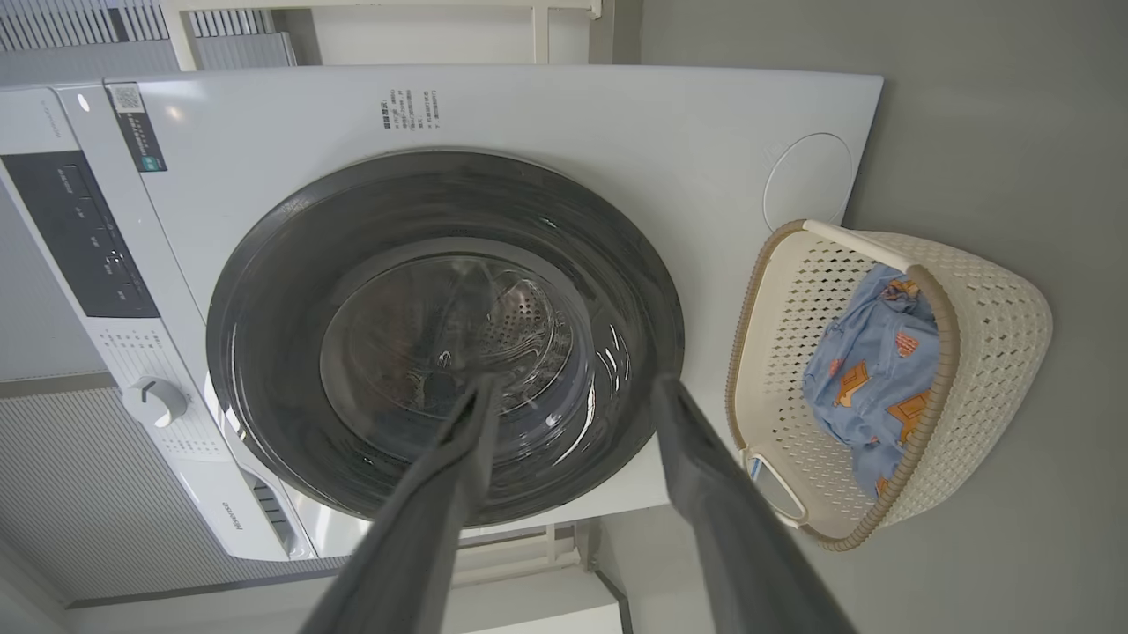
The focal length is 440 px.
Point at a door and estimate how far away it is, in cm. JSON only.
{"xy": [291, 265], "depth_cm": 33.8}
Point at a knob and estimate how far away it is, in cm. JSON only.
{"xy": [154, 400], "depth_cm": 40.8}
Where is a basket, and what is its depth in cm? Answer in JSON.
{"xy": [996, 309], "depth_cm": 28.2}
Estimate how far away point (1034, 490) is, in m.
0.320
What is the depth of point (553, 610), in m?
1.524
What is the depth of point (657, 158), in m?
0.390
